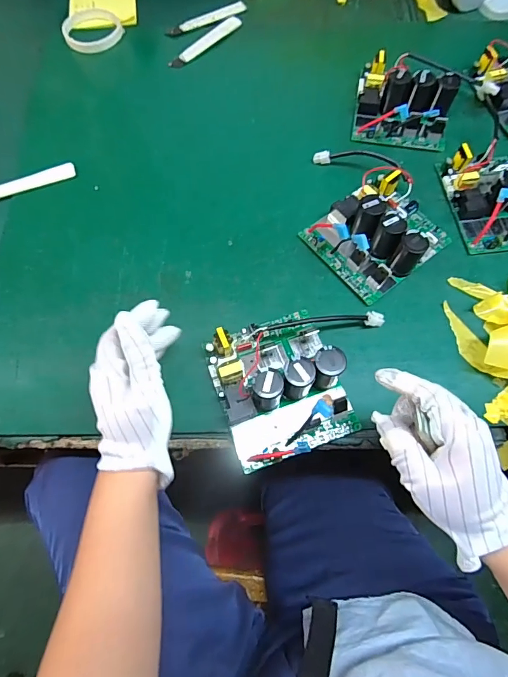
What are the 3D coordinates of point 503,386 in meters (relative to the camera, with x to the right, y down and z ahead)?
(0.256, 0.049, 0.419)

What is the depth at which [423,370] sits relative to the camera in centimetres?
42.9

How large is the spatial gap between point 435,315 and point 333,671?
35.2 centimetres

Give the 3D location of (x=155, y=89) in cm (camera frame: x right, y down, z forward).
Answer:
(-14.5, -36.9, 58.3)

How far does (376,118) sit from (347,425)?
1.320ft

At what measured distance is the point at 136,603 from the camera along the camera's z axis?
31.3 cm

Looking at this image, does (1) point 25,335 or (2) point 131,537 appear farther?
(1) point 25,335

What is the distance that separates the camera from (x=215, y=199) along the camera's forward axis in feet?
1.68

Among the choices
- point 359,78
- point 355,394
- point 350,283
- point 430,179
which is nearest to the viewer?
point 355,394

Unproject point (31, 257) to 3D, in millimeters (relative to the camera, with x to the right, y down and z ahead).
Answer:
(-262, -96, 472)

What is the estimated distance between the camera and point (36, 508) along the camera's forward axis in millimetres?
438

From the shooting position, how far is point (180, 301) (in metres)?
0.45

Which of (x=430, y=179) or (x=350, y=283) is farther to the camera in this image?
(x=430, y=179)

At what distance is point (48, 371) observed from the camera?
42.7 cm

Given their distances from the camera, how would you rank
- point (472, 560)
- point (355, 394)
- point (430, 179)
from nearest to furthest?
point (472, 560), point (355, 394), point (430, 179)

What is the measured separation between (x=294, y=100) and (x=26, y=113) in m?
0.38

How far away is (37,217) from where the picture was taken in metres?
0.49

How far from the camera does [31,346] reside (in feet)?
1.43

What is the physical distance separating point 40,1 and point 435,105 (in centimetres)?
65.5

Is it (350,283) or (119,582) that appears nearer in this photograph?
(119,582)

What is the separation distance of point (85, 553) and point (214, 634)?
199 millimetres

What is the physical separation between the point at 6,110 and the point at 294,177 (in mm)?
417

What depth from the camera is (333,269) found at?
0.47 m
